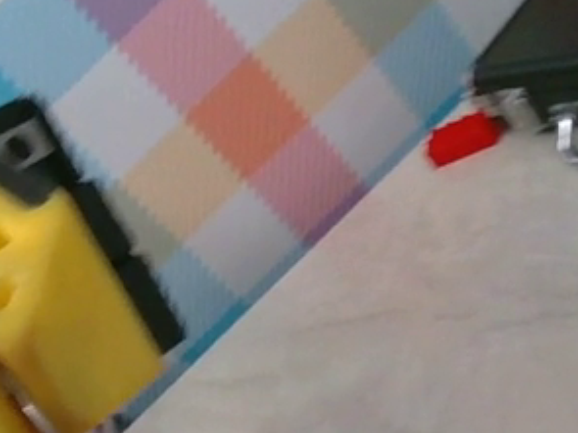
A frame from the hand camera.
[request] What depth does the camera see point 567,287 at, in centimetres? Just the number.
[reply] 46.6
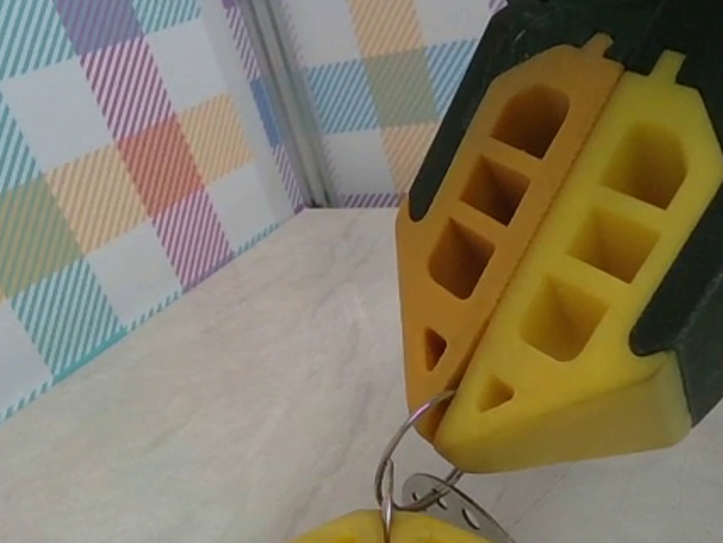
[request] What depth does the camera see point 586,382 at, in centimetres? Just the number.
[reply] 8.7
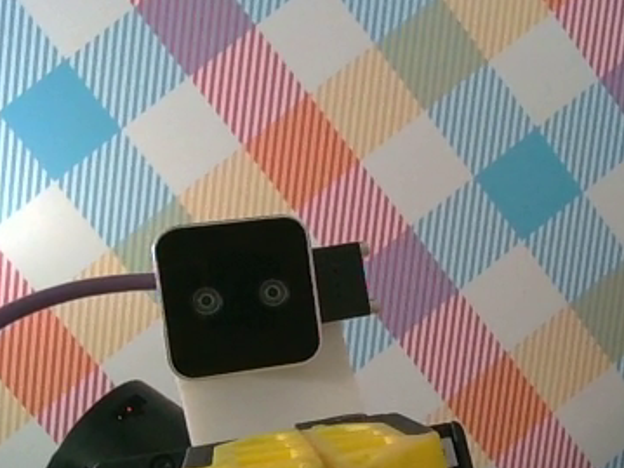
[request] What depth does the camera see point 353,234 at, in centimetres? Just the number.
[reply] 73.4
